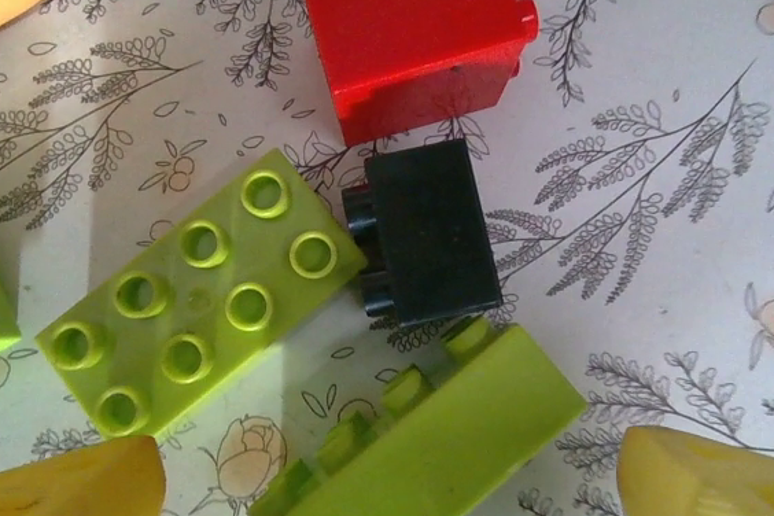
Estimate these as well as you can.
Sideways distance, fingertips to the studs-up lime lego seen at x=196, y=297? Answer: 3.8 centimetres to the left.
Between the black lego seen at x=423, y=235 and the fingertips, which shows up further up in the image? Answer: The black lego seen at x=423, y=235.
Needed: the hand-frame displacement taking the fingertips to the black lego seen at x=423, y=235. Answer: 0.6 centimetres to the right, 3.5 centimetres up, 1.9 centimetres forward.
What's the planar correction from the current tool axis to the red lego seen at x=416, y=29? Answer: 0.5 centimetres to the right, 6.8 centimetres up.
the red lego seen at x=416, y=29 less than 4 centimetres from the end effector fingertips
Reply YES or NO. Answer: NO.
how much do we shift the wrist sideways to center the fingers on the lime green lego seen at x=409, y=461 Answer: 0.3 centimetres to the right.
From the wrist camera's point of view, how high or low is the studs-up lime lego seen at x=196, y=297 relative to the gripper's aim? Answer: 1.9 centimetres up.
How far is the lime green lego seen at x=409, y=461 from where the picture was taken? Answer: Approximately 9.1 centimetres.
